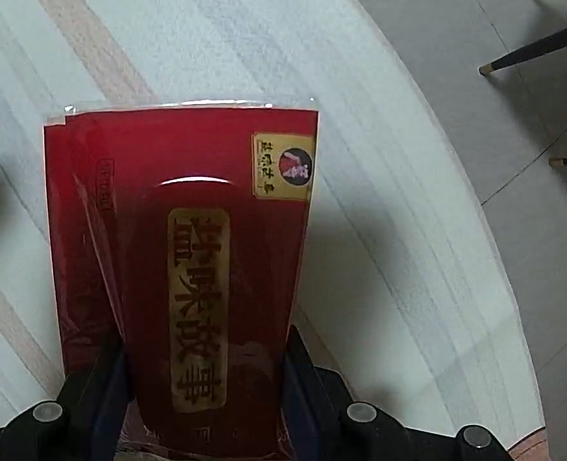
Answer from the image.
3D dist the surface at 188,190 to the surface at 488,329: 118 mm
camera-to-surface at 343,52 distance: 113 mm
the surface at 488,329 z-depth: 132 mm
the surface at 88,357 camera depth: 100 mm
